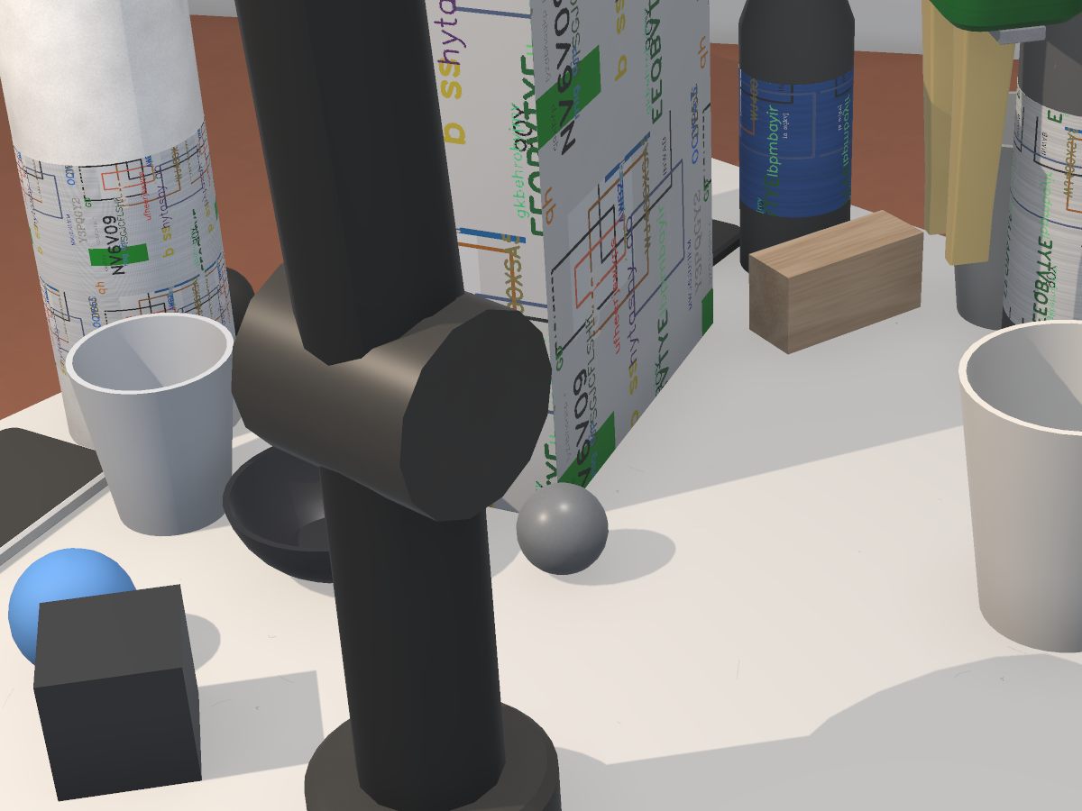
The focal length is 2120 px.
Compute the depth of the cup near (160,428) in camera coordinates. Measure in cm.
approx. 92.6 centimetres
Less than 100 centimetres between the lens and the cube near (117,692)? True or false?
true
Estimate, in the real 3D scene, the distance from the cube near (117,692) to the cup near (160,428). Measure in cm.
approx. 16.8 centimetres
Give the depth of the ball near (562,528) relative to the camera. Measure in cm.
approx. 89.7 centimetres
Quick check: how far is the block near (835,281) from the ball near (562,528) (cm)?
approx. 25.4 centimetres
